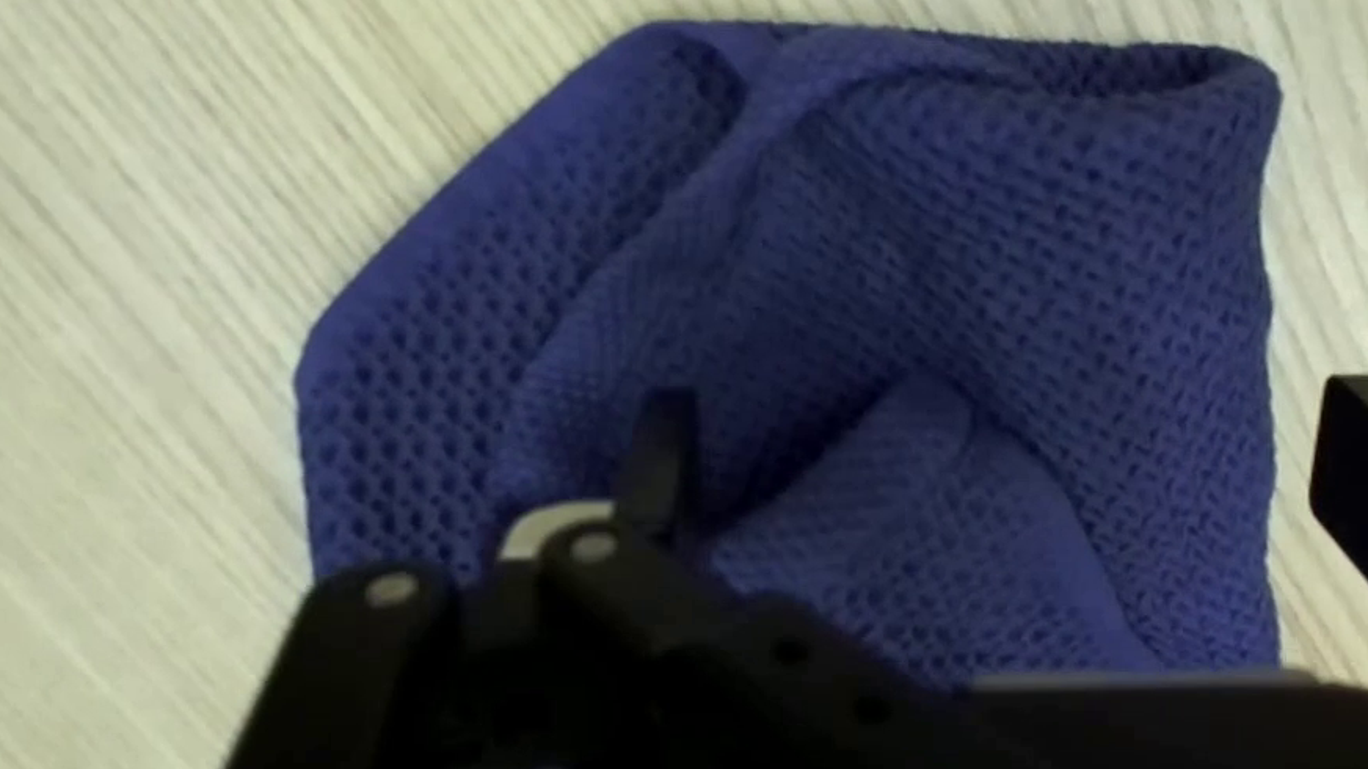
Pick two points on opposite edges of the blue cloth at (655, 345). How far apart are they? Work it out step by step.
Real size ≈ 16.4 cm
Opposite edges: (313, 331), (1264, 372)
Size in pixels = √((1264 - 313)² + (372 - 331)²) = 952 px
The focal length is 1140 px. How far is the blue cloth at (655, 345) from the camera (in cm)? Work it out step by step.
Distance = focal length · real size / size in pixels = 1140 · 16.4 / 952 = 19.6 cm
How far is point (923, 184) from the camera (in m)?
0.182
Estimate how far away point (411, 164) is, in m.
0.203
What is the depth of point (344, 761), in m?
0.084
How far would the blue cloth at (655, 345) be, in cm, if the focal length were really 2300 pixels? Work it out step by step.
Distance = focal length · real size / size in pixels = 2300 · 16.4 / 952 = 39.6 cm
